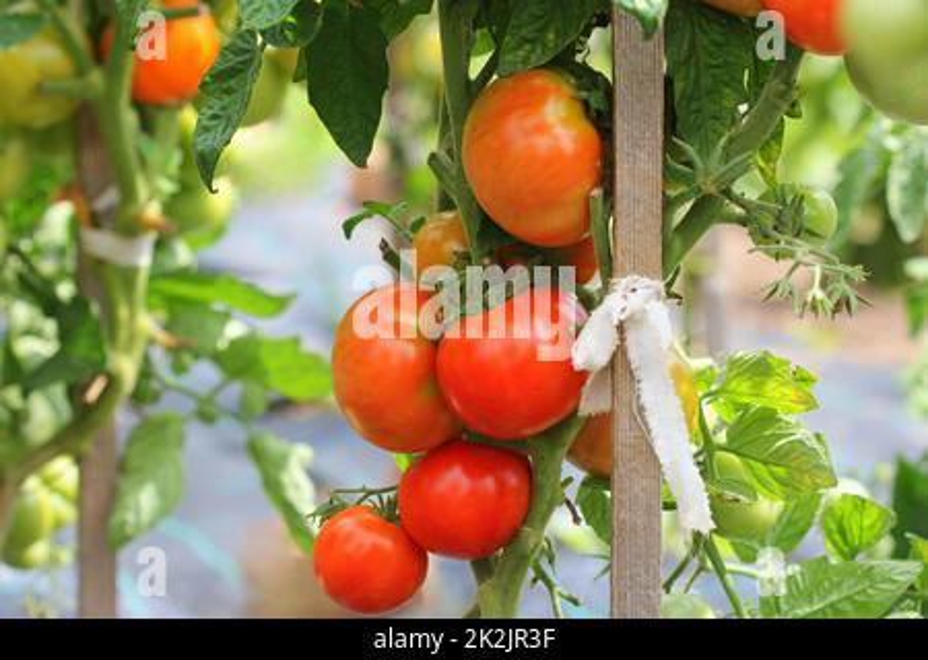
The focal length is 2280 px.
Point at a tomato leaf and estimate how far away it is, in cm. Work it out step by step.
Location: (225, 100)
Opposite edges: (203, 180), (248, 29)
Span in pixels = √((248 − 203)² + (180 − 29)²) = 158 px
True span ≈ 7.6 cm
Distance from the camera = focal length × true span / span in pixels = 2280 × 7.6 / 158 = 109.7 cm
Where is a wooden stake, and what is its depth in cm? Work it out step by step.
Location: (646, 265)
Opposite edges: (634, 615), (638, 25)
Span in pixels = √((638 − 634)² + (615 − 25)²) = 590 px
True span ≈ 28.3 cm
Distance from the camera = focal length × true span / span in pixels = 2280 × 28.3 / 590 = 109.4 cm
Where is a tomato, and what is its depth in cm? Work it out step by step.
Location: (533, 157)
Opposite edges: (516, 75), (553, 246)
Span in pixels = √((553 − 516)² + (246 − 75)²) = 175 px
True span ≈ 8.6 cm
Distance from the camera = focal length × true span / span in pixels = 2280 × 8.6 / 175 = 112.0 cm
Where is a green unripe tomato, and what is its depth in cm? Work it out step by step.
Location: (741, 510)
Opposite edges: (716, 454), (757, 539)
Span in pixels = √((757 − 716)² + (539 − 454)²) = 94 px
True span ≈ 5.5 cm
Distance from the camera = focal length × true span / span in pixels = 2280 × 5.5 / 94 = 133.4 cm
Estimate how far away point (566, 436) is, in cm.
116.1
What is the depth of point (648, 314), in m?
1.087
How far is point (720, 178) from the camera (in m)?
1.092
